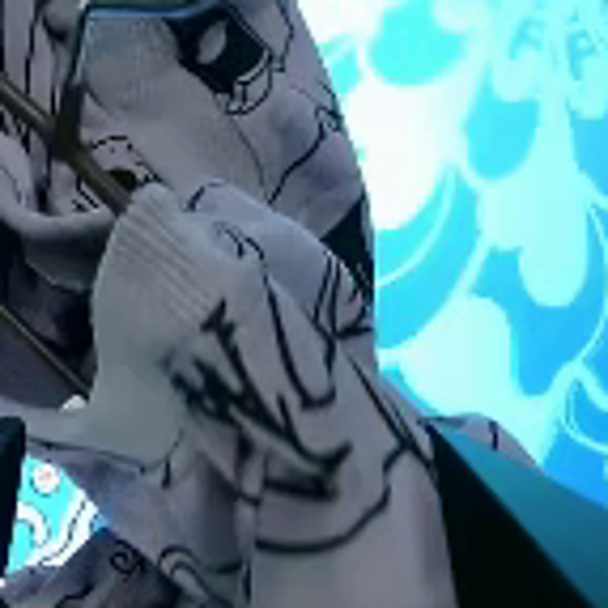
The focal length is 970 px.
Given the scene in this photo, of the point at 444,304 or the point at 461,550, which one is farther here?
the point at 444,304

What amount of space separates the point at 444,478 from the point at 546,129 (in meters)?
0.39

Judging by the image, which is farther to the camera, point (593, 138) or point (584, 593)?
point (593, 138)

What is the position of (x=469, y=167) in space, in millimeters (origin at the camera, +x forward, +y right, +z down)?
(528, 87, -72)

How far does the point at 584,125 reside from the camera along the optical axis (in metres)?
0.55

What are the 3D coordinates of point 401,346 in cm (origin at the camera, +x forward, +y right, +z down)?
(51.9, 5.1, 2.2)

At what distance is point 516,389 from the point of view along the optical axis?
1.774ft

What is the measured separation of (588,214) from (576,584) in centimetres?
43.8

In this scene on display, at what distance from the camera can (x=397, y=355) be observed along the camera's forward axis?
1.700ft

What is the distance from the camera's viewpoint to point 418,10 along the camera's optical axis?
0.52 m

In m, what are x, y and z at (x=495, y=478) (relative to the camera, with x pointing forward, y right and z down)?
(0.169, 0.032, 0.030)

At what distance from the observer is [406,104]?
514mm

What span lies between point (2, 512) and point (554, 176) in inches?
16.70

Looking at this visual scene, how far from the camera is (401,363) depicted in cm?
51.9

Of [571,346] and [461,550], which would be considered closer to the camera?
[461,550]

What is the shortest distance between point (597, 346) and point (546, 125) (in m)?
0.12

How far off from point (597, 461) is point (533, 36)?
0.771 ft

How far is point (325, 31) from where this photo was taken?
0.50 metres

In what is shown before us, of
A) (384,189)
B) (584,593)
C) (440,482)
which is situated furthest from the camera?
(384,189)

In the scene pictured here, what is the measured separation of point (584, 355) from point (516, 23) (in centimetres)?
18.3

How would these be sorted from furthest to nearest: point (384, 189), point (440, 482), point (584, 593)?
point (384, 189), point (440, 482), point (584, 593)

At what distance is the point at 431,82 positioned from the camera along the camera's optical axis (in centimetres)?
52.0

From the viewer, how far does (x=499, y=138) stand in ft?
1.75
